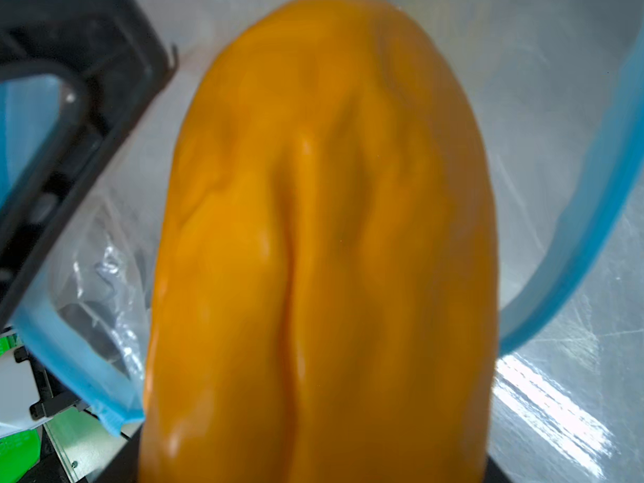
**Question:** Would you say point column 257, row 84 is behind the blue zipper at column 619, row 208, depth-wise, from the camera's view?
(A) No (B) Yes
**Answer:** (A) No

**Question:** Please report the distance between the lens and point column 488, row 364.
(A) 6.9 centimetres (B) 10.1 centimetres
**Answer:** (A) 6.9 centimetres

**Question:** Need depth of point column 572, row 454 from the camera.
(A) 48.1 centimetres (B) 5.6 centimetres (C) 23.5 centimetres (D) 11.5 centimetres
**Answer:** (C) 23.5 centimetres

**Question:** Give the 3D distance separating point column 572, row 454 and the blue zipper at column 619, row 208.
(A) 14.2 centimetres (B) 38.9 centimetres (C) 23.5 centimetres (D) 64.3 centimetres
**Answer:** (A) 14.2 centimetres

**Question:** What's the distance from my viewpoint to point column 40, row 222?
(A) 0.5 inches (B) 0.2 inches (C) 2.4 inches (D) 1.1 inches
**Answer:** (C) 2.4 inches

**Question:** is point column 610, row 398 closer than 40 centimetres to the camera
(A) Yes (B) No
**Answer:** (A) Yes

